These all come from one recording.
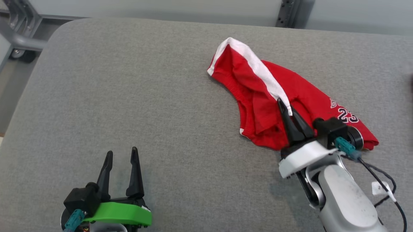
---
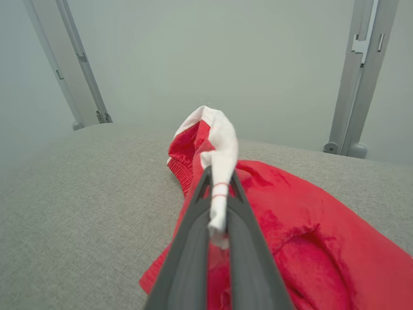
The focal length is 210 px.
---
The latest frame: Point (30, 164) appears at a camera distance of 40 centimetres.
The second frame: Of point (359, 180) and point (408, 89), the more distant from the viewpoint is point (408, 89).
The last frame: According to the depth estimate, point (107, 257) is 20 centimetres from the camera.
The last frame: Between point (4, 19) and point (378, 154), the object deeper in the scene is point (4, 19).
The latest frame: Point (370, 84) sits 47 centimetres from the camera.
